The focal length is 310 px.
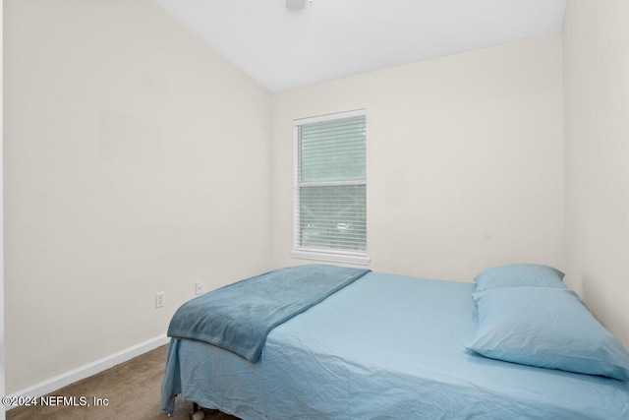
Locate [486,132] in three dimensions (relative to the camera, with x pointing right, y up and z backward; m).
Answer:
(1.54, 0.69, -2.77)

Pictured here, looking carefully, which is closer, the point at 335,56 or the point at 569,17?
the point at 569,17

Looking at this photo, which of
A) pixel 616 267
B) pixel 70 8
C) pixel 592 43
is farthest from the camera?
pixel 70 8

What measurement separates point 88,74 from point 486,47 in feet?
10.5

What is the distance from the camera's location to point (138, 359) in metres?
2.40

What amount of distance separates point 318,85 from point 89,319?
311 centimetres

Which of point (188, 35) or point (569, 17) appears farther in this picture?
point (188, 35)

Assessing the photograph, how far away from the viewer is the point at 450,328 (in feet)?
4.92

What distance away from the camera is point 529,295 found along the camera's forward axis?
1396mm

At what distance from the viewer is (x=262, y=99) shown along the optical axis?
12.5 feet

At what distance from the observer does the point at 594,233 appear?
166 cm

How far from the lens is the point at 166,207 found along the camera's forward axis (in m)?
2.70

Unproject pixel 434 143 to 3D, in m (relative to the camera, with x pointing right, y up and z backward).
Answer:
(1.16, 0.64, -2.99)

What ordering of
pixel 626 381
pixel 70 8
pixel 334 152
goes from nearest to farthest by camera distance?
pixel 626 381, pixel 70 8, pixel 334 152

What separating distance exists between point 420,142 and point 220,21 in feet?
7.13

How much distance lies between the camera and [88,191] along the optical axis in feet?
7.11

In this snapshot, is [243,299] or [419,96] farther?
[419,96]

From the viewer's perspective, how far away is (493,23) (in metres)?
2.51

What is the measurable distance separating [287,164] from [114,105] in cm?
194

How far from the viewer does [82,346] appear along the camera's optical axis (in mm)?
2135

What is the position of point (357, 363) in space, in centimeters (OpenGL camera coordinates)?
(17, -61, -122)

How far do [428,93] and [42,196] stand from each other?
3189 mm

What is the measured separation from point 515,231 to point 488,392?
2080 mm
